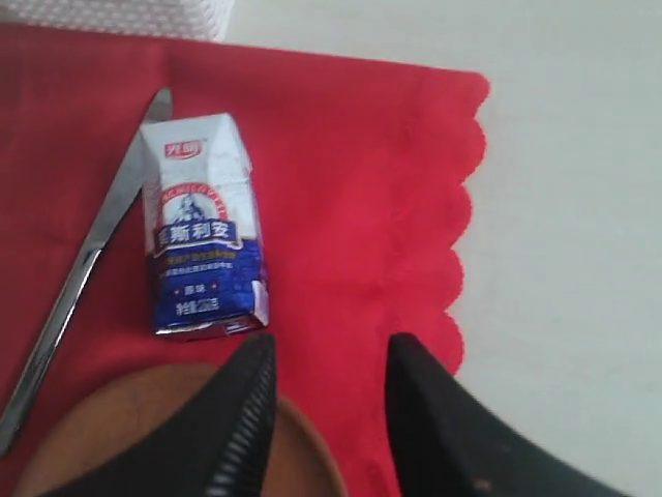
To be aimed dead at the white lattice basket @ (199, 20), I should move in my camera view up.
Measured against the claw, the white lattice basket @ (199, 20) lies left.
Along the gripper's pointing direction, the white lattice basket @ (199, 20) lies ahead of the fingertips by eight inches.
